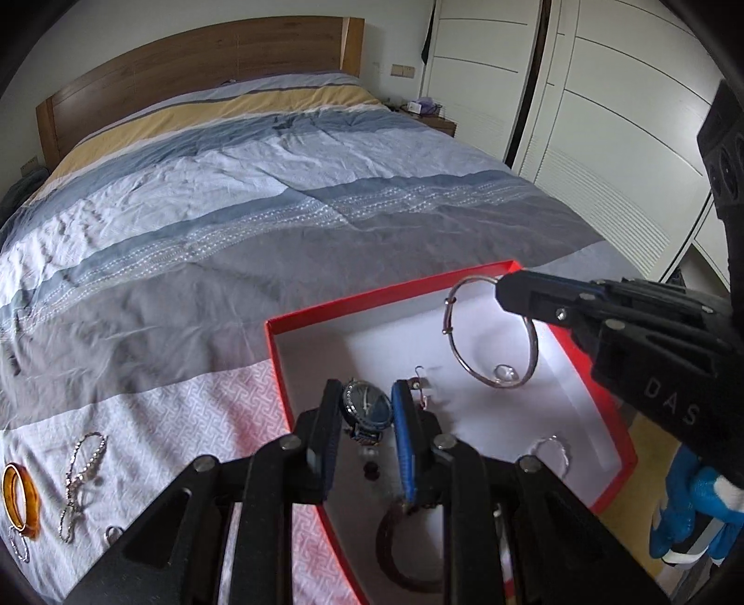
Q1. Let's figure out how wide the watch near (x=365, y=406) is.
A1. About 2.1 cm

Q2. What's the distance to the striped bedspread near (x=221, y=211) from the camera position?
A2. About 32.7 cm

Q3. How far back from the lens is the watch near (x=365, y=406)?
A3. About 10.5 cm

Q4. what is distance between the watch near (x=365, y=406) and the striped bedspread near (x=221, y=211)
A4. About 34.2 cm

